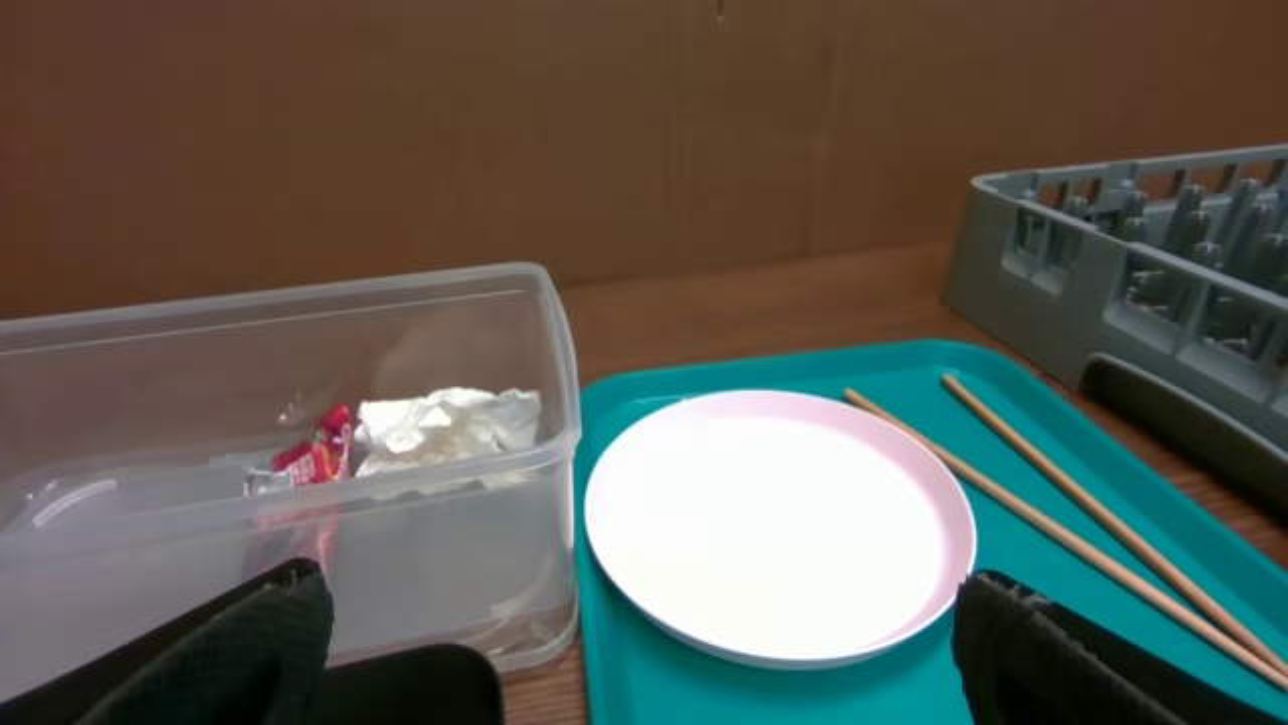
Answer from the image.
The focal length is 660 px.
[request] Can you measure the round white plate at (779, 522) to the teal tray at (655, 683) in inches?
[reply] 4 in
[request] Please work out how wide the round white plate is. Measure in inches.
[reply] 7 in
[request] The teal tray — depth in inches?
[reply] 10 in
